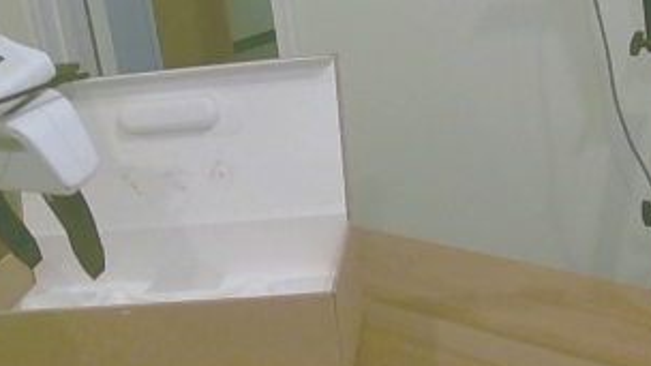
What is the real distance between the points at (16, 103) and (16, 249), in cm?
19.4
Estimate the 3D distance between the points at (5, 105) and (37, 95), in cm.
2.9
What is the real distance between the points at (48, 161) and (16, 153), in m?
0.040
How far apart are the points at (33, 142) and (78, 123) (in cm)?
3.9
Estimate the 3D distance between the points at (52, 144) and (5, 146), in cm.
5.4
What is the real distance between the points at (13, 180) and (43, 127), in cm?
7.8
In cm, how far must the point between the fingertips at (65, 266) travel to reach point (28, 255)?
4.2
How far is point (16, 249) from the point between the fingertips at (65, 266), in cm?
4.8
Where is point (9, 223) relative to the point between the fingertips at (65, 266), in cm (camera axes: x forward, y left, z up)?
0.2, 5.0, 3.8
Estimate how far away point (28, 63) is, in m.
0.627
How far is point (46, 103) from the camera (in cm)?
62.8
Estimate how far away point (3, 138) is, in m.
0.649
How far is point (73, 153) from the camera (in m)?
0.636
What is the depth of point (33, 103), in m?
0.623
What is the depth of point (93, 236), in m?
0.706
